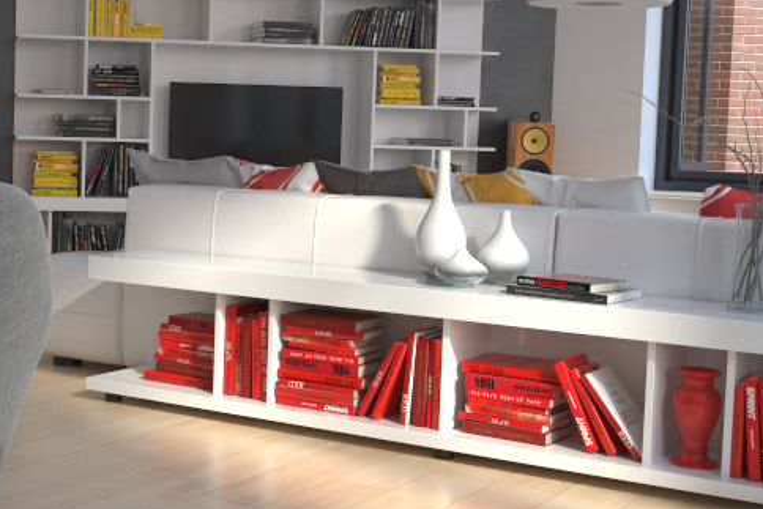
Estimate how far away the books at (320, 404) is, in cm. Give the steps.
Edges: (275, 395), (354, 415)
Real size ≈ 25.6 cm
Size in the image = √((354 − 275)² + (415 − 395)²) = 81 px
Focal length ≈ 1400 px
Depth = focal length × real size / size in the image = 1400 × 25.6 / 81 = 442.5 cm
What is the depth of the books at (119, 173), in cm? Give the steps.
Edges: (118, 145), (120, 196)
Real size ≈ 31.2 cm
Size in the image = √((120 − 118)² + (196 − 145)²) = 51 px
Depth = focal length × real size / size in the image = 1400 × 31.2 / 51 = 856.5 cm
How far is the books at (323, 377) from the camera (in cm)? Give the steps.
Edges: (277, 374), (366, 386)
Real size ≈ 28.4 cm
Size in the image = √((366 − 277)² + (386 − 374)²) = 90 px
Depth = focal length × real size / size in the image = 1400 × 28.4 / 90 = 441.8 cm
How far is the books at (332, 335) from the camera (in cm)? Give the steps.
Edges: (282, 333), (383, 334)
Real size ≈ 32.0 cm
Size in the image = √((383 − 282)² + (334 − 333)²) = 101 px
Depth = focal length × real size / size in the image = 1400 × 32.0 / 101 = 443.6 cm
